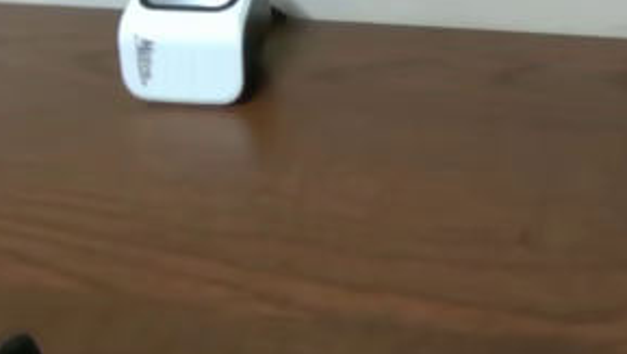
(1) Tell me how far into the scene the point at 77,179 sits, measured from the camera. (Unit: millimetres)
Solution: 440
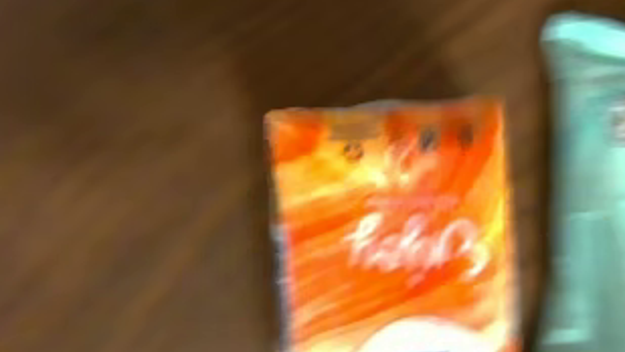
(2) Tell me how far into the scene the point at 217,213 sits, measured from the camera. (Unit: millimetres)
Solution: 168
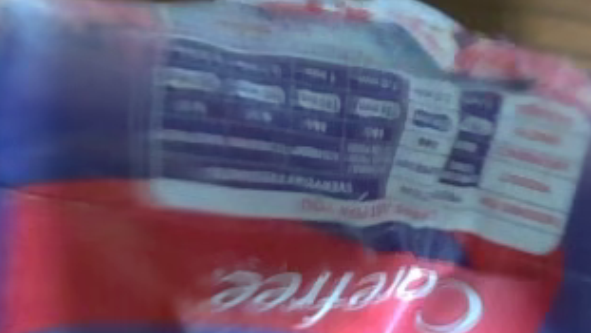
(3) Tell me how far into the scene the point at 455,12 sits, measured from the camera. (Unit: millimetres)
Solution: 210
